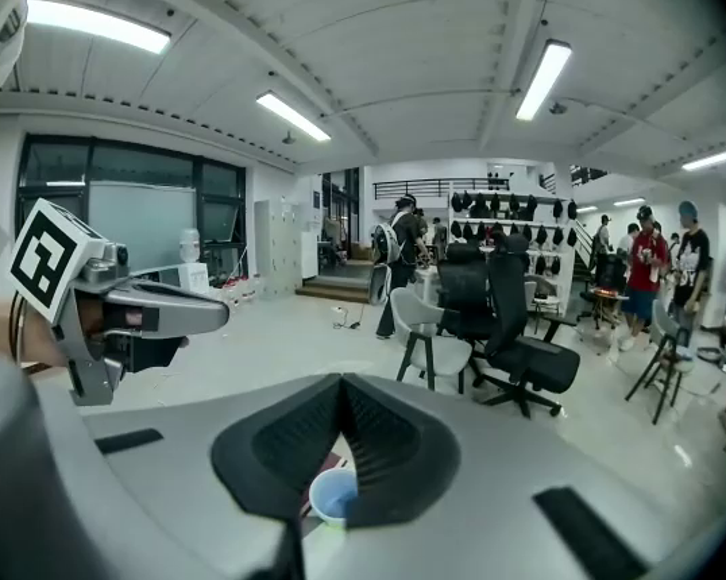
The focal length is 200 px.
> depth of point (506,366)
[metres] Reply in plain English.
Maybe 1.05 m.
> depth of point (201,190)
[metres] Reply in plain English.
Maybe 2.46 m.
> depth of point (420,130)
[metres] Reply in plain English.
Maybe 2.65 m.
